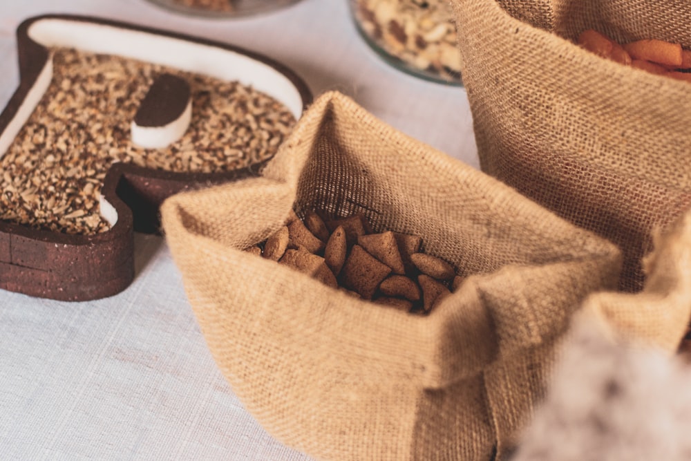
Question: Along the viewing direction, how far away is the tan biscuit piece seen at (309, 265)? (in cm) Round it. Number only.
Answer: 39

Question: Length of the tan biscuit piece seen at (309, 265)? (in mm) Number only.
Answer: 21

